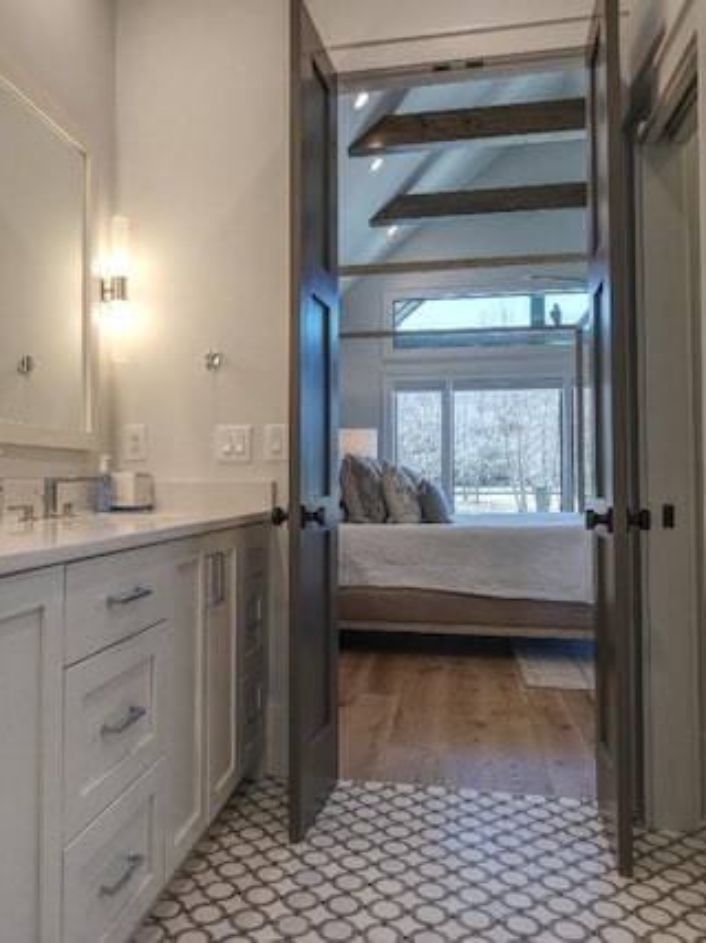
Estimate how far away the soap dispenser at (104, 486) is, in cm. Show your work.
Opposite edges: (104, 454), (104, 512)
Actual span ≈ 18.7 cm
Apparent span = 512 - 454 = 58 px
Focal length ≈ 680 px
Distance from the camera = focal length * actual span / apparent span = 680 * 18.7 / 58 = 219.2 cm
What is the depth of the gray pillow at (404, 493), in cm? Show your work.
Opposite edges: (395, 465), (405, 524)
Actual span ≈ 36.5 cm
Apparent span = sqrt((405 - 395)^2 + (524 - 465)^2) = 60 px
Distance from the camera = focal length * actual span / apparent span = 680 * 36.5 / 60 = 413.7 cm
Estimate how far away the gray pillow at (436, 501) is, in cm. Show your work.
Opposite edges: (428, 479), (437, 524)
Actual span ≈ 28.6 cm
Apparent span = sqrt((437 - 428)^2 + (524 - 479)^2) = 46 px
Distance from the camera = focal length * actual span / apparent span = 680 * 28.6 / 46 = 422.8 cm
